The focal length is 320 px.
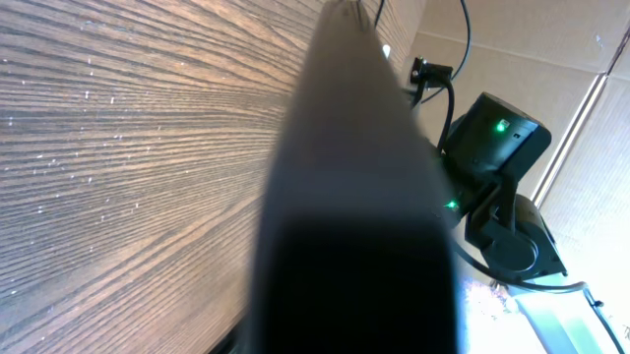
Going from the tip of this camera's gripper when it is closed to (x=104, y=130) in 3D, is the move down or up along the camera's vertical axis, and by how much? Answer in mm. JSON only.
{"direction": "up", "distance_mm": 58}

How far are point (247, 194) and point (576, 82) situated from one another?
84.3 cm

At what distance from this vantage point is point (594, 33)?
72.1 centimetres

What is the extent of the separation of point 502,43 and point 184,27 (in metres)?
0.857

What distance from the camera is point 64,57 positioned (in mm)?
135

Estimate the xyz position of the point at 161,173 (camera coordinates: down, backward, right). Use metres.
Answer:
(-0.003, -0.210, -0.102)

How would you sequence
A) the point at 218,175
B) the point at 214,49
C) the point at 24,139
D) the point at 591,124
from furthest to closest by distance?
the point at 591,124, the point at 218,175, the point at 214,49, the point at 24,139

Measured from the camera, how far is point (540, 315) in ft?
1.051

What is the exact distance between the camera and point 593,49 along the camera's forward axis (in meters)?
0.727

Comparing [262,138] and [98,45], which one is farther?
[262,138]

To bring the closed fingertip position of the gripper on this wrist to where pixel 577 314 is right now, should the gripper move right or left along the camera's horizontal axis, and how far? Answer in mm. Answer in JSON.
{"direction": "right", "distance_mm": 257}

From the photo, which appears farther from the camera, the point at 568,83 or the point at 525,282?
the point at 568,83

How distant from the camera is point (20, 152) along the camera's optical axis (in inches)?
5.25

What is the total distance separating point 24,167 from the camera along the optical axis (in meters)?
0.136

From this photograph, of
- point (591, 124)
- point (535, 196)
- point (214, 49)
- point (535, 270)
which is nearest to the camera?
point (214, 49)

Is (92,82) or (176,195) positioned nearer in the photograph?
(92,82)

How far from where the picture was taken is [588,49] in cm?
73.0

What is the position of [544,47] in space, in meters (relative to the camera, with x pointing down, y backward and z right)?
(-0.314, -0.762, 0.551)

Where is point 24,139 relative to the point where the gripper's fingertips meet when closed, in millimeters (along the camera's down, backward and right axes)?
(-50, -37, -121)

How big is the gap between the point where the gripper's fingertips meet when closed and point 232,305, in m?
0.339

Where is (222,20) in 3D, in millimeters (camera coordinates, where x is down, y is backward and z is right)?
(-104, -209, -61)

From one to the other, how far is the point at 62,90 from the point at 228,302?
30.6 cm

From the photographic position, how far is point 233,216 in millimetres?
317

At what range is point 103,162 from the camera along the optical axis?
169 millimetres

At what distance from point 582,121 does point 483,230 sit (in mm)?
705

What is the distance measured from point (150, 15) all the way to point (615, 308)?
115.7 centimetres

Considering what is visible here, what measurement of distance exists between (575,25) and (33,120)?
989 mm
